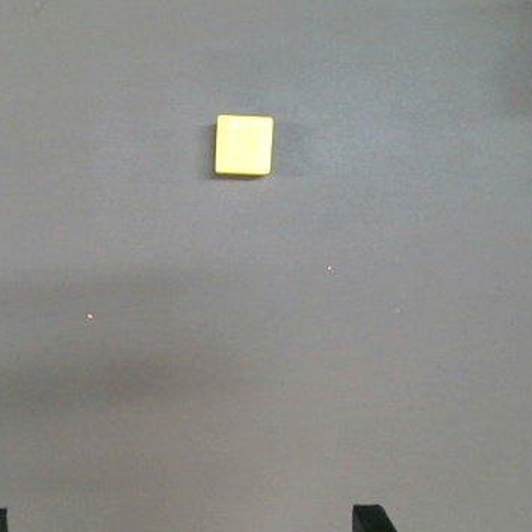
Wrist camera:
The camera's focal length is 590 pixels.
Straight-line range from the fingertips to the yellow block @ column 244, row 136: 16.3 inches.
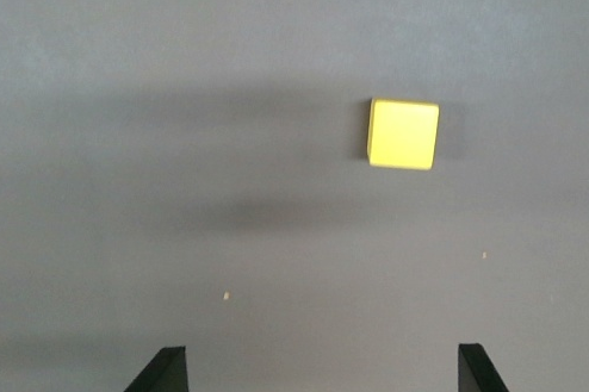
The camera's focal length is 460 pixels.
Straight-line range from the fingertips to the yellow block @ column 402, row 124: 8.8 inches.
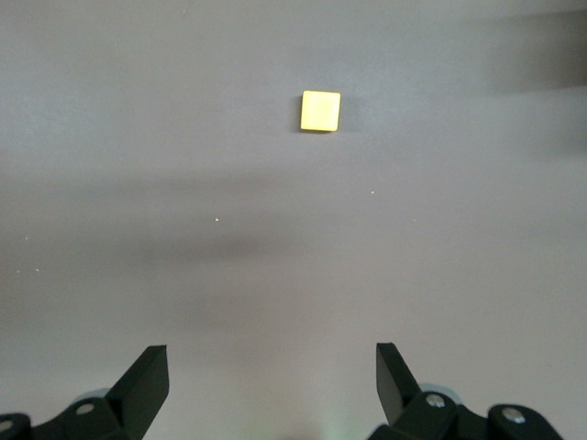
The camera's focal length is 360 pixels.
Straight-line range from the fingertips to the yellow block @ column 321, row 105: 15.1 inches.
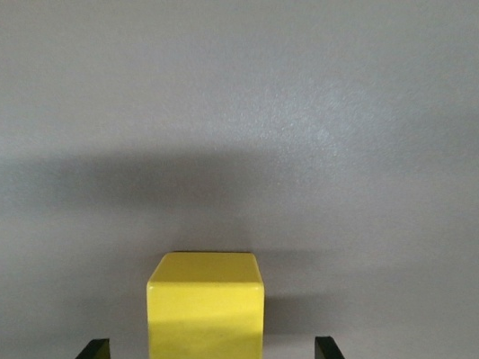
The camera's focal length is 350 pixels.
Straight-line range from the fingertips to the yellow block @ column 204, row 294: 1.2 inches.
